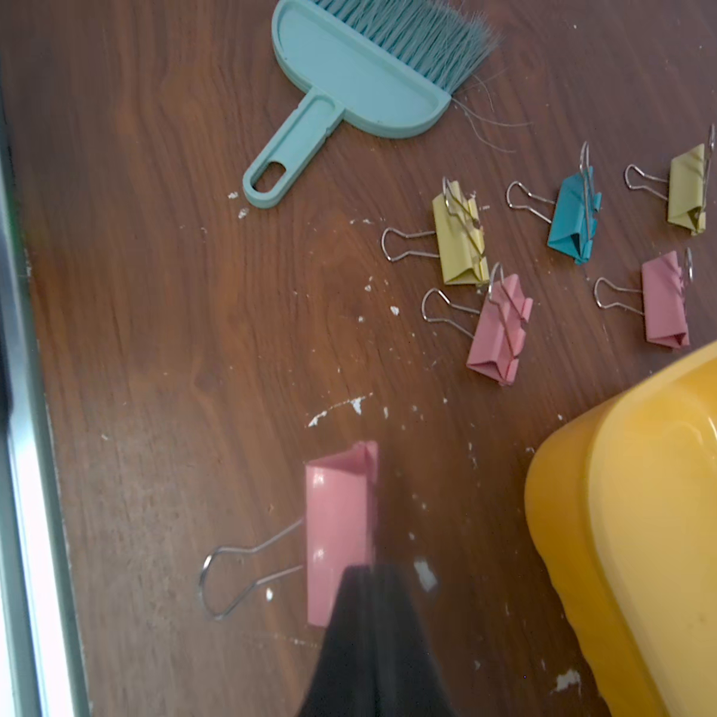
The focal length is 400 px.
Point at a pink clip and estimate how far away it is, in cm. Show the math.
Pixel: (665, 317)
Opposite edges: (660, 256), (667, 346)
Size in pixels = √((667 - 660)² + (346 - 256)²) = 90 px
Physical size ≈ 6.3 cm
Depth = focal length × physical size / size in pixels = 400 × 6.3 / 90 = 28.0 cm
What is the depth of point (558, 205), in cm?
27.4
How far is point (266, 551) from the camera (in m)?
0.189
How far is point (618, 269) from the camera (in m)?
0.278
